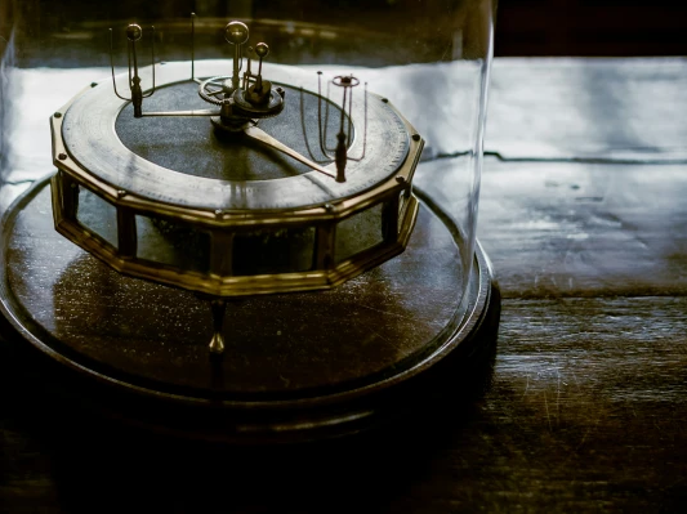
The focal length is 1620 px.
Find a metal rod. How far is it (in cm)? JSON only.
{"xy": [284, 148], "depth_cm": 102.4}
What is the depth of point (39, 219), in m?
1.121
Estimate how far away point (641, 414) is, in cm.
97.2
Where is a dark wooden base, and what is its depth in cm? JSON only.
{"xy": [226, 406], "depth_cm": 92.2}
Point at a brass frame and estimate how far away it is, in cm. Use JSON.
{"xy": [236, 223], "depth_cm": 92.9}
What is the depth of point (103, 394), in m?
0.938
